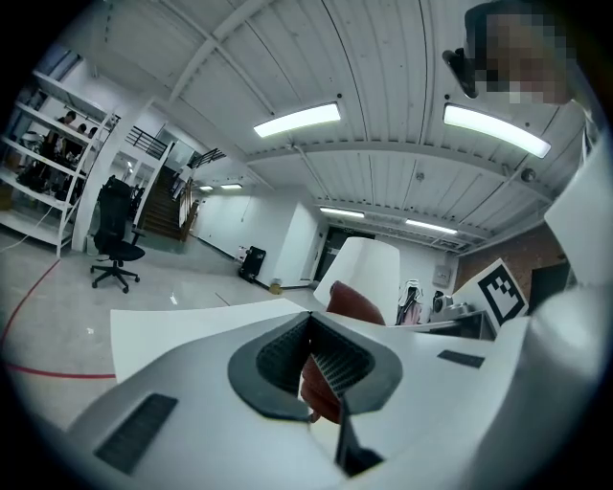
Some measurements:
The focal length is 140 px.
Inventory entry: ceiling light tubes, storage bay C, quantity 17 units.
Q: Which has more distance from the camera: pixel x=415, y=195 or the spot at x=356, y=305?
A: pixel x=415, y=195
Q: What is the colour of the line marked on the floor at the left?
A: Red
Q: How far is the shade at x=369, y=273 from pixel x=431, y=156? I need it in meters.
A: roughly 2.12 m
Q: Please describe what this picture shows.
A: A fisheye view from a gripper shows its dark ridged jaws near a reddish-brown object and a white tapered object, inside a large room with shelves, a staircase and ceiling lights.
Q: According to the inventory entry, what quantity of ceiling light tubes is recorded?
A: 17 units
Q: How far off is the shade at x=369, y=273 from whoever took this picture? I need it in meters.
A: roughly 0.28 m
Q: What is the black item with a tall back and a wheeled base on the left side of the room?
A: An office chair
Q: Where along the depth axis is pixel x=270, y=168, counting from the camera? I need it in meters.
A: roughly 3.20 m
